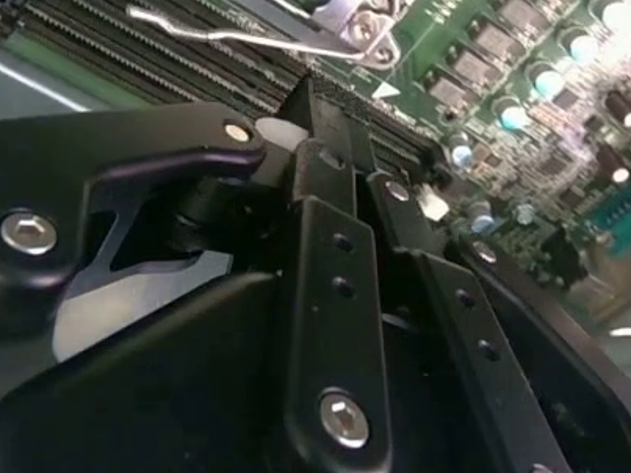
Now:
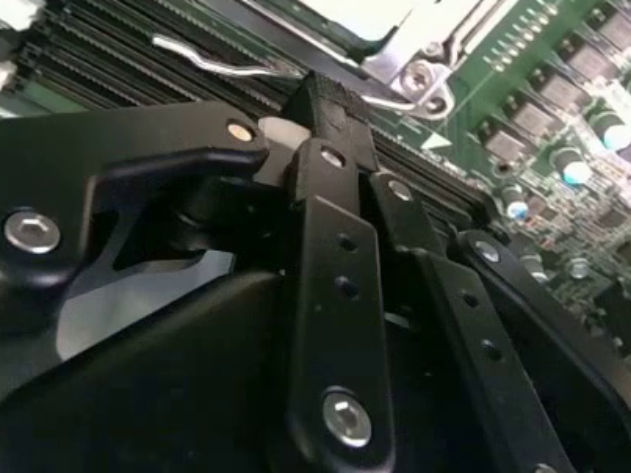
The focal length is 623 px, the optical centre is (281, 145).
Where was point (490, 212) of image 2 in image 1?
[436, 155]
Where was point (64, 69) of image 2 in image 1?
[45, 21]
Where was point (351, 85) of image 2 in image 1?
[306, 36]
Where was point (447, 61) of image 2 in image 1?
[390, 13]
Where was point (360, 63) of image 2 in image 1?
[312, 14]
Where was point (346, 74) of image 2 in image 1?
[302, 27]
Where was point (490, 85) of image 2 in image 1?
[432, 36]
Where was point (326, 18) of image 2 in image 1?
out of view
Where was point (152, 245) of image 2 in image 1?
on the gripper
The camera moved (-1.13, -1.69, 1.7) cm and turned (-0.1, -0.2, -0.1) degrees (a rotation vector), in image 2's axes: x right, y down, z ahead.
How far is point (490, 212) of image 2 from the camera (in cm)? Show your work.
Same point in image 1: (436, 155)
Lens distortion: small
With the camera's turn undone = (436, 155) rotated by (0.1, 0.2, 0.1) degrees = (438, 154)
Disparity in y = 154 - 212 = -58 px
Pixels from centre = 154 - 145 = 9 px
Depth = (focal length * move down - pixels from centre * move ahead) / disparity = (623 * (-1.69) - 9 * 1.7) / (-58) = (-1052.87 - 15.3) / (-58) = -1068.17 / (-58) = 18.4 cm
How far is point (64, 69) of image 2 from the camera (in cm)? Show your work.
Same point in image 1: (45, 21)
Lens distortion: small
With the camera's turn undone = (45, 21) rotated by (0.1, 0.2, 0.1) degrees = (48, 20)
Disparity in y = 20 - 69 = -49 px
Pixels from centre = 20 - 145 = -125 px
Depth = (focal length * move down - pixels from centre * move ahead) / disparity = (623 * (-1.69) - (-125) * 1.7) / (-49) = (-1052.87 - (-212.5)) / (-49) = -840.37 / (-49) = 17.2 cm
